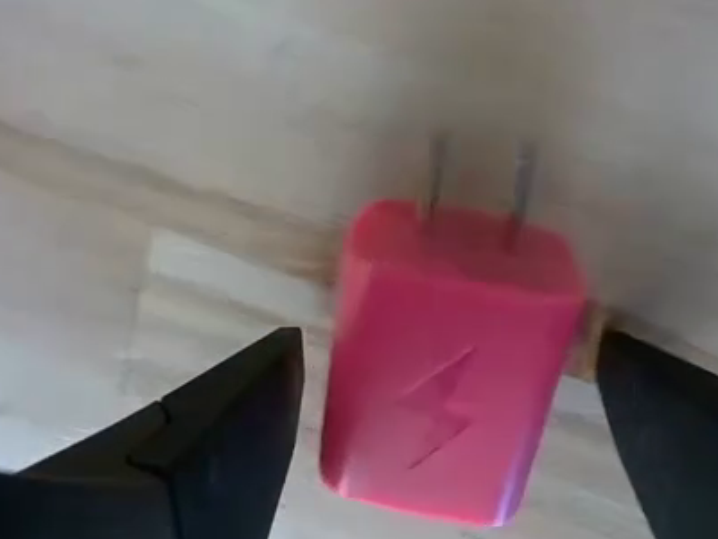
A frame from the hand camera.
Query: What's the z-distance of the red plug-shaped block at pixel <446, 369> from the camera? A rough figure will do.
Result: ~8 cm
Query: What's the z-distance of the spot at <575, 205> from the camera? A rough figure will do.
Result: ~10 cm
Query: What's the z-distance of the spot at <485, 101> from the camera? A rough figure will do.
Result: ~10 cm
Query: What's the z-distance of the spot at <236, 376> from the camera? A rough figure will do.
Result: ~9 cm
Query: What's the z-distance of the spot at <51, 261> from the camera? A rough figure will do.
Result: ~12 cm
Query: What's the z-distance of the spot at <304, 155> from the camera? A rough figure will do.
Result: ~11 cm
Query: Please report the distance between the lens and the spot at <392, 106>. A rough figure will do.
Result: ~10 cm
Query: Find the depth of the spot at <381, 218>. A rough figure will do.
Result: ~10 cm
